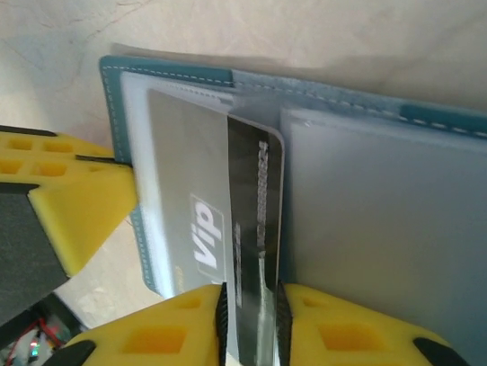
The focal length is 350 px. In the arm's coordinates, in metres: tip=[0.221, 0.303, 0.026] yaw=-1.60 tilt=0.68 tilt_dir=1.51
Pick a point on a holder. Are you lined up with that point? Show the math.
Holder: at (411, 213)
Going straight down, the gripper lands at: (264, 290)
Error right in the image ≈ 0.031 m
Error up in the image ≈ 0.034 m
Image right, in the arm's axes = (cos(yaw), sin(yaw)) = (cos(-1.60), sin(-1.60)) = (-0.029, -1.000)
Image up, in the arm's axes = (-sin(yaw), cos(yaw)) = (1.000, -0.029)
Move = error right × image right + error up × image up = 0.031 × (-0.029, -1.000) + 0.034 × (1.000, -0.029) = (0.033, -0.032) m
New position = tip + move = (0.221, 0.303) + (0.033, -0.032) = (0.254, 0.271) m
Length of the move = √(0.033² + (-0.032)²) = 0.046 m
Lined up (within 0.02 m)? 0.046 ≥ 0.02, so no
